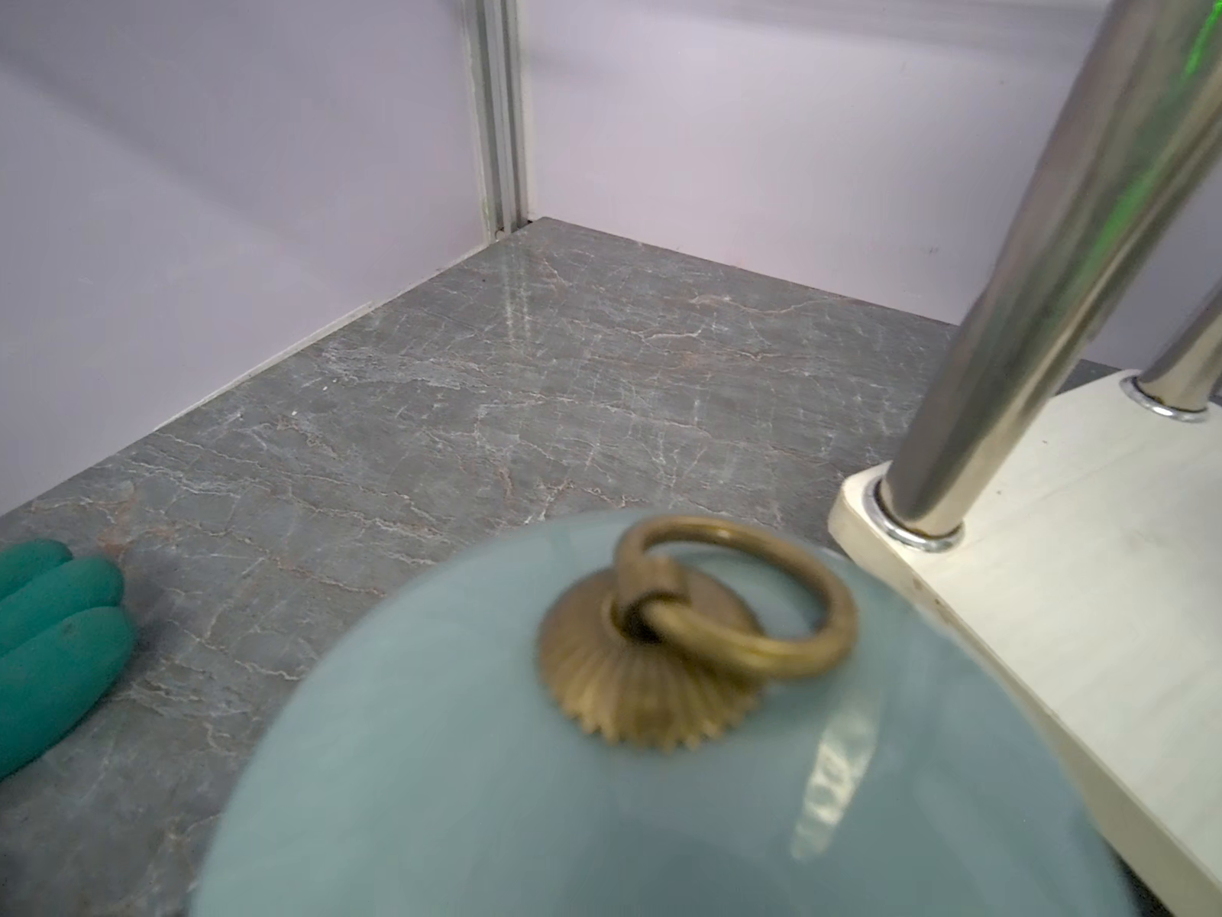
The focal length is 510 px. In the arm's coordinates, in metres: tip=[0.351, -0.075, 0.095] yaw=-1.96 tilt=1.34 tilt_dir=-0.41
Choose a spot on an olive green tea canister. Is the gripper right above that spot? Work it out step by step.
Olive green tea canister: pixel (829, 759)
Going straight down, the gripper lands at: (598, 874)
Error right in the image ≈ 0.022 m
Error up in the image ≈ -0.015 m (measured in the arm's xy plane; from this camera angle, the point appears above the landing spot)
Image right, in the arm's axes = (cos(yaw), sin(yaw)) = (cos(-1.96), sin(-1.96)) = (-0.379, -0.925)
Image up, in the arm's axes = (-sin(yaw), cos(yaw)) = (0.925, -0.379)
Move = error right * image right + error up * image up = 0.022 * (-0.379, -0.925) + (-0.015) * (0.925, -0.379) = (-0.022, -0.015) m
New position = tip + move = (0.351, -0.075) + (-0.022, -0.015) = (0.329, -0.090) m
Distance to move = sqrt((-0.022)^2 + (-0.015)^2) = 0.027 m
Lined up (within 0.02 m)? 0.027 >= 0.02, so no
